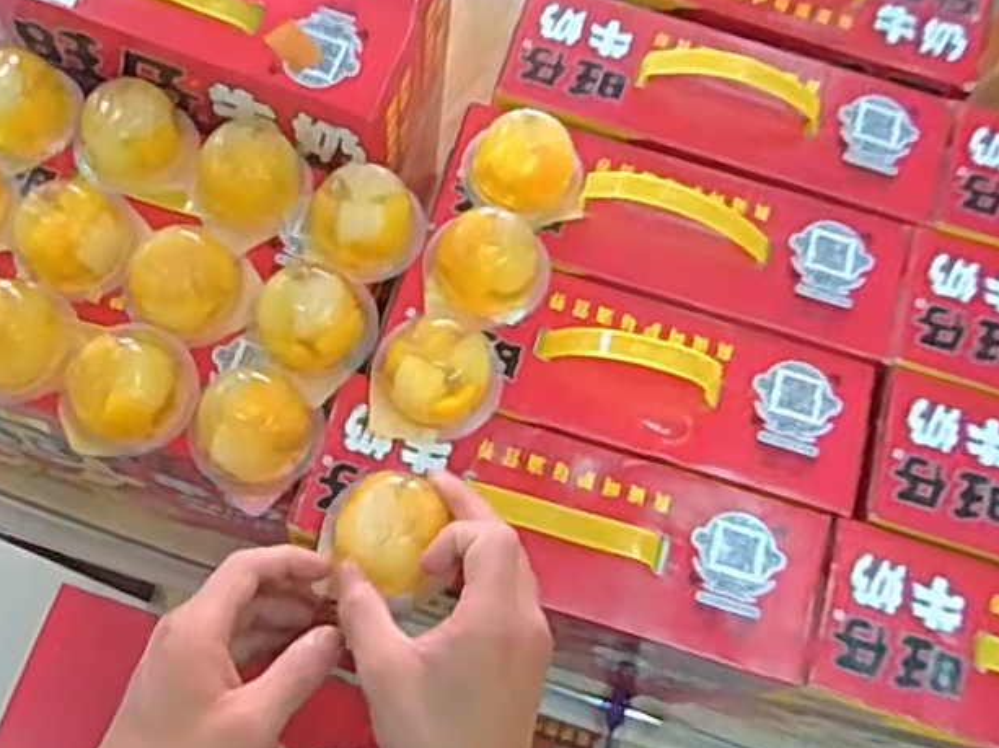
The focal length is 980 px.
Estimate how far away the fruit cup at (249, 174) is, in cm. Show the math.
Edges: (249, 118), (249, 245)
True span ≈ 7.1 cm
Span in pixels = 245 − 118 = 127 px
Distance = focal length × true span ÷ span in pixels = 980 × 7.1 ÷ 127 = 54.8 cm
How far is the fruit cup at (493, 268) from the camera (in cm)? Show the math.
Edges: (422, 268), (550, 268)
True span ≈ 7.0 cm
Span in pixels = 550 − 422 = 128 px
Distance = focal length × true span ÷ span in pixels = 980 × 7.0 ÷ 128 = 53.6 cm
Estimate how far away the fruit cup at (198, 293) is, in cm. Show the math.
Edges: (131, 256), (247, 315)
True span ≈ 7.0 cm
Span in pixels = √((247 − 131)² + (315 − 256)²) = 130 px
Distance = focal length × true span ÷ span in pixels = 980 × 7.0 ÷ 130 = 52.8 cm
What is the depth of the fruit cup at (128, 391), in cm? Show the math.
Edges: (59, 393), (198, 393)
True span ≈ 7.2 cm
Span in pixels = 198 − 59 = 139 px
Distance = focal length × true span ÷ span in pixels = 980 × 7.2 ÷ 139 = 50.8 cm
